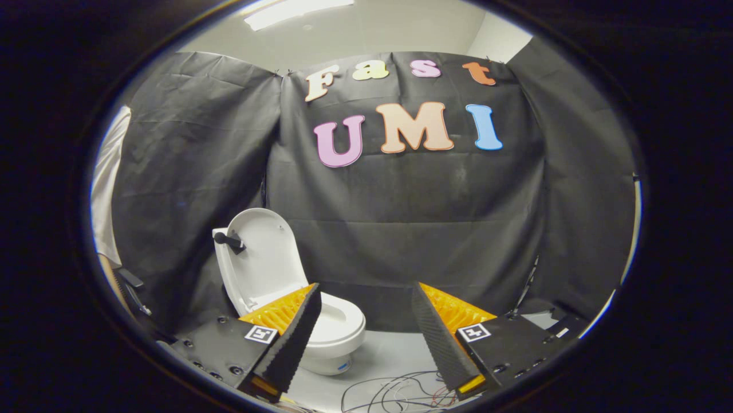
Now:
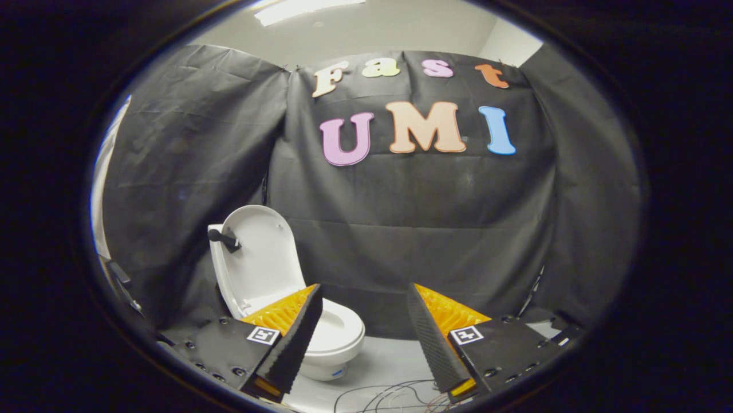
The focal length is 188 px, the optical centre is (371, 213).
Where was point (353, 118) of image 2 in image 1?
[345, 121]
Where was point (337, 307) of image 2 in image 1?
[338, 301]
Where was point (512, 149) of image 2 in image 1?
[499, 144]
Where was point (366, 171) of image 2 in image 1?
[360, 171]
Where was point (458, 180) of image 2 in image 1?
[448, 177]
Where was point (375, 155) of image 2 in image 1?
[368, 155]
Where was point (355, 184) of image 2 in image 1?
[350, 185]
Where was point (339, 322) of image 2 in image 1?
[340, 315]
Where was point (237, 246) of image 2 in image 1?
[242, 248]
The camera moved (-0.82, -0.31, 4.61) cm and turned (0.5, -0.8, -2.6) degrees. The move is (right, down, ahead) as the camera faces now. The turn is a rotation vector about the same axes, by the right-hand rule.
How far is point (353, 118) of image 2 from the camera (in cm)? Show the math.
Same point in image 1: (345, 121)
Lens distortion: too large to triangulate
Estimated depth ≈ 82.8 cm
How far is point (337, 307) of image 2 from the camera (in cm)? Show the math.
Same point in image 1: (338, 301)
Lens distortion: too large to triangulate
Estimated depth ≈ 56.6 cm
